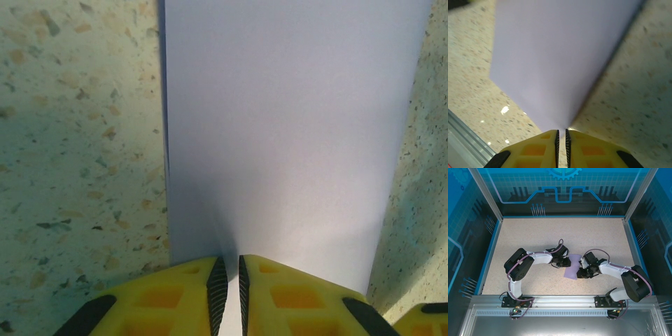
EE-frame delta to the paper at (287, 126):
right: 2.0 cm; up: 4.3 cm; forward: 2.2 cm
